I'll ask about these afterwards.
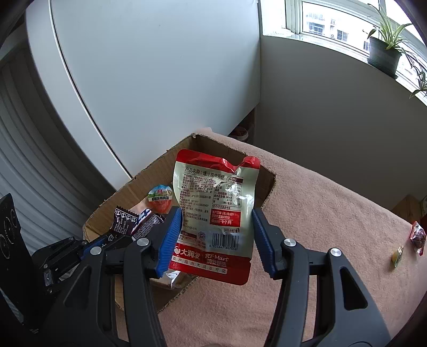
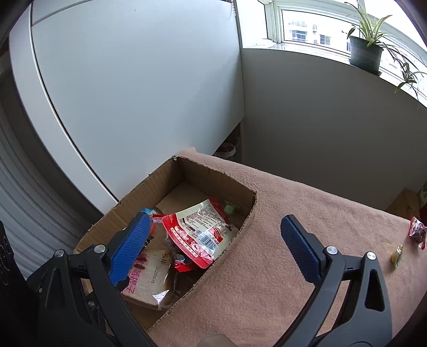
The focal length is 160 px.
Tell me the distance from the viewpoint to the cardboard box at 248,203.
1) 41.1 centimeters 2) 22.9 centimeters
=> 2
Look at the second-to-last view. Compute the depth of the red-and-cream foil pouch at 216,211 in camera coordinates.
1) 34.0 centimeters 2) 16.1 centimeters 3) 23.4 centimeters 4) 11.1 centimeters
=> 4
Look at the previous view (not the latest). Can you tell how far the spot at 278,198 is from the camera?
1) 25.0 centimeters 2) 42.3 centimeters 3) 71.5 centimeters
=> 1
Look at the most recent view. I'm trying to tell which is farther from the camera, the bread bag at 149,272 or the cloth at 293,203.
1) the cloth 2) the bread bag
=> 1
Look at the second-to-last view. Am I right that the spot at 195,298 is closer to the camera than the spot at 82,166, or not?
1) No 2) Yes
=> 2
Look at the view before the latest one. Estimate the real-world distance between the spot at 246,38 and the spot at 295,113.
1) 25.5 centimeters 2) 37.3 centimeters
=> 2
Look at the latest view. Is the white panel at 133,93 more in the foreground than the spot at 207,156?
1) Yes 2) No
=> 1
